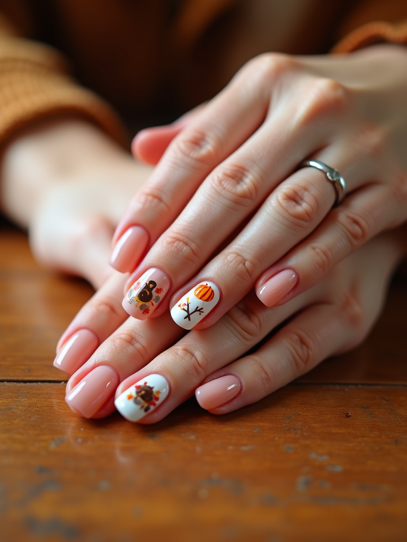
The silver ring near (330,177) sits 24.8 cm from the camera.
